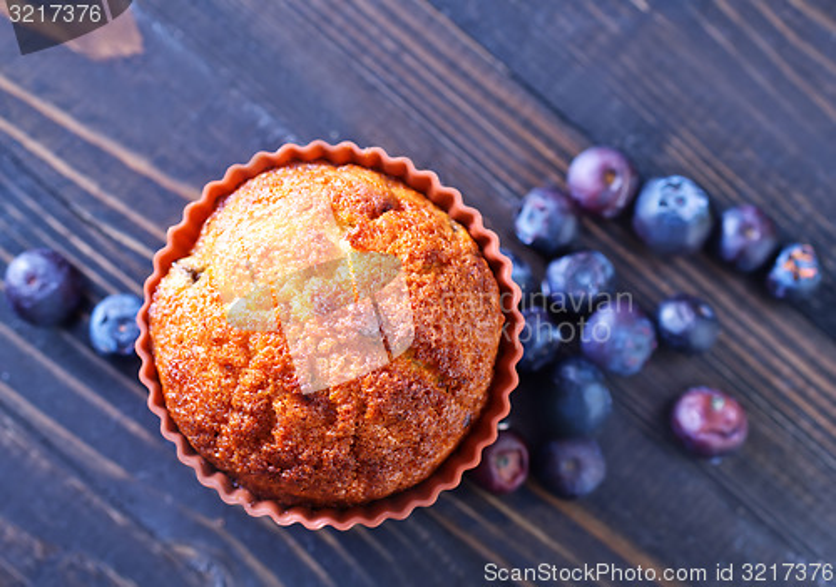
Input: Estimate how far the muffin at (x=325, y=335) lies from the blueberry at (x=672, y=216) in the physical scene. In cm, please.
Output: About 8.1 cm
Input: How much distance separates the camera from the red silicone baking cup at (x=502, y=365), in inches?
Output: About 7.6 in
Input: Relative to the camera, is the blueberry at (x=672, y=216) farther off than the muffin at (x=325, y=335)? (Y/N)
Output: Y
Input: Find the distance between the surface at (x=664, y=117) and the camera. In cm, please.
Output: About 22.4 cm
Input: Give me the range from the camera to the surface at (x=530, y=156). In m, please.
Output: About 0.223 m
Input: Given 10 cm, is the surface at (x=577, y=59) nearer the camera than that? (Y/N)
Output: N
